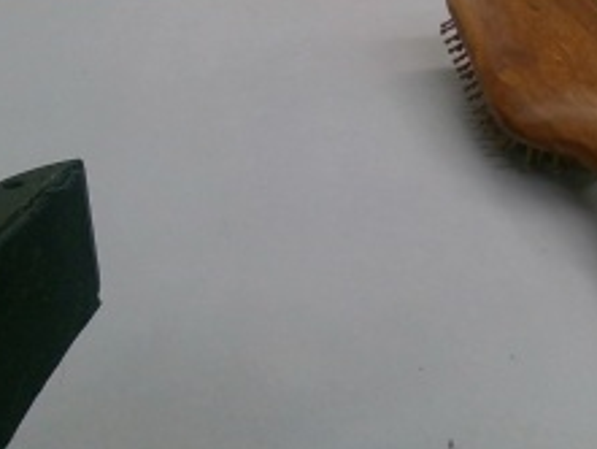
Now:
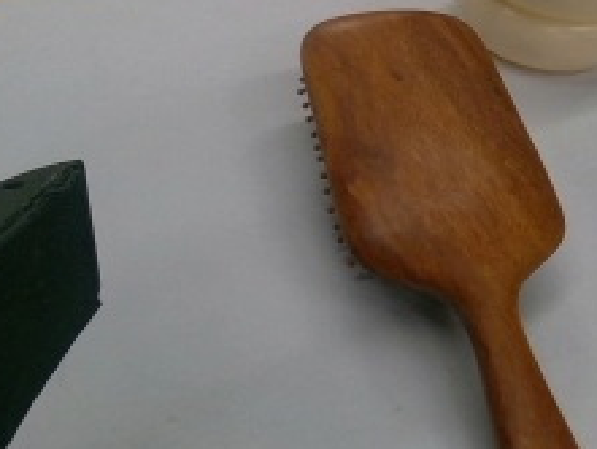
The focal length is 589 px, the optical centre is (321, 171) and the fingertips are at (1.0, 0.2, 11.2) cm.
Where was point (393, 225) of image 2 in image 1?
[540, 99]
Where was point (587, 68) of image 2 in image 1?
out of view
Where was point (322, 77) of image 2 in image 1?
[469, 7]
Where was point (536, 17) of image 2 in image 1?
out of view
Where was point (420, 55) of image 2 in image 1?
out of view
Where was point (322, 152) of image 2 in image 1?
[470, 60]
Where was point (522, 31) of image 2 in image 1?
out of view
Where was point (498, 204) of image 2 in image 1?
out of view
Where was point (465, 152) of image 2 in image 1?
out of view
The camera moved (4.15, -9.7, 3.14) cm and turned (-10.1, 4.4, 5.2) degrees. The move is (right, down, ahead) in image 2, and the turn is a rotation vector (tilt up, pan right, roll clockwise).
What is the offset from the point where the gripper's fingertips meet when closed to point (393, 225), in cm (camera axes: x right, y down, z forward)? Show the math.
Match in image 1: (540, 99)
Lens distortion: small
Without the rotation = (540, 99) rotated by (10.1, -4.4, -5.2) degrees = (485, -25)
Disparity in y = -25 - 225 = -250 px
Pixels from centre = -25 - 171 = -196 px
Depth = (focal length * move down - pixels from centre * move ahead) / disparity = (589 * (-9.7) - (-196) * 3.14) / (-250) = (-5713.3 - (-615.44)) / (-250) = -5097.86 / (-250) = 20.4 cm
Right of the camera = (x - centre x) * depth / focal length = (393 - 321) * 20.4 / 589 = 2.5 cm
Down from the camera = (y - centre y) * depth / focal length = (225 - 171) * 20.4 / 589 = 1.9 cm
From the fingertips = (right, down, depth) - fingertips = (2.5, 1.9, 20.4) - (1.0, 0.2, 11.2) = (1.5, 1.7, 9.2) cm
If I closed now, would that point be between the fingertips? no
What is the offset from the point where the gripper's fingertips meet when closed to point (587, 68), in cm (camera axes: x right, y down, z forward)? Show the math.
Match in image 1: out of view, so can't triangulate
Depth by eye ≈ 32.4 cm
Right of the camera = (x - centre x) * depth / focal length = (587 - 321) * 32.4 / 589 = 14.6 cm
Down from the camera = (y - centre y) * depth / focal length = (68 - 171) * 32.4 / 589 = -5.7 cm
From the fingertips = (right, down, depth) - fingertips = (14.6, -5.7, 32.4) - (1.0, 0.2, 11.2) = (13.6, -5.9, 21.2) cm
If I closed now, would that point be between the fingertips? no
